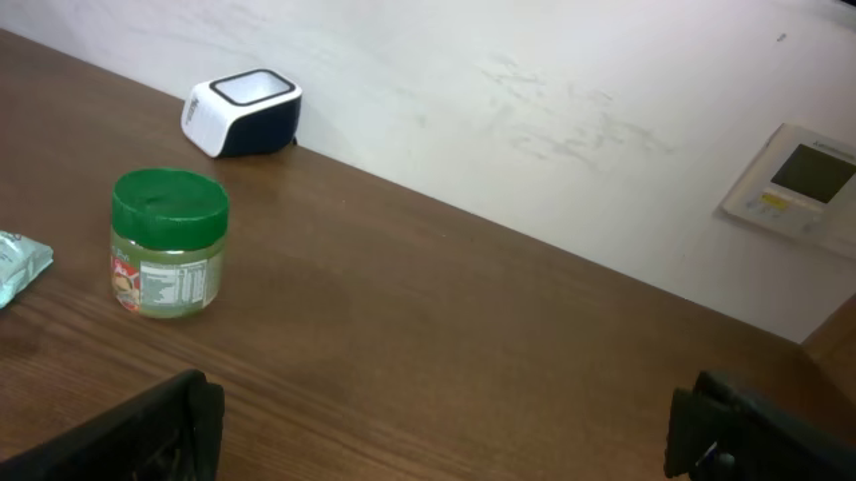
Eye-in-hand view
### If a marble started at the jar and rolled straight toward the right edge of the photo, would it cross the photo's centre line?
Yes.

### What sign is the jar's horizontal offset from centre if rightward counts as positive, positive or negative?
Negative.

